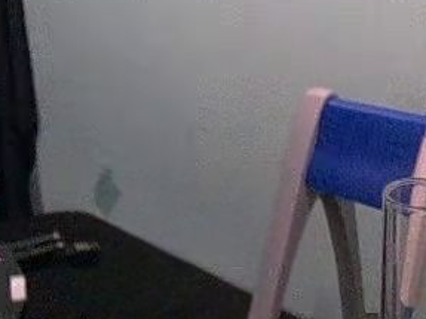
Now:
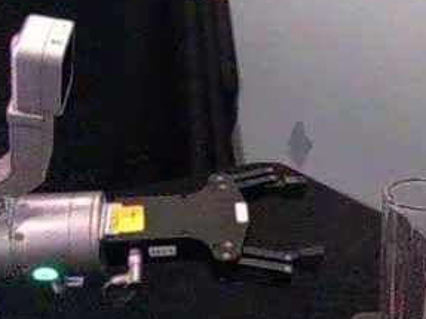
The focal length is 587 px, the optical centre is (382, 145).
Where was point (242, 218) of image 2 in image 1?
[18, 295]
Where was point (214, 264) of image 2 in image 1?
out of view
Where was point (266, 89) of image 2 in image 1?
[69, 133]
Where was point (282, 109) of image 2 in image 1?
[88, 155]
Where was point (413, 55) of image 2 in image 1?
[226, 108]
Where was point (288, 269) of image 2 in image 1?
out of view
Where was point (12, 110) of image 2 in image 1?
out of view
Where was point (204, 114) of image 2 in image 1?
out of view
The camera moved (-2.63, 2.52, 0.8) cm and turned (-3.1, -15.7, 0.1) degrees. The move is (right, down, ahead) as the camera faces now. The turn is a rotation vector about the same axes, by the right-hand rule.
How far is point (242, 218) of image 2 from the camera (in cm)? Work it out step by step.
Same point in image 1: (18, 295)
Lens distortion: too large to triangulate
Depth: about 42.5 cm
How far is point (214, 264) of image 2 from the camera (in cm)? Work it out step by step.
Same point in image 1: out of view, so can't triangulate
Depth: about 39.9 cm
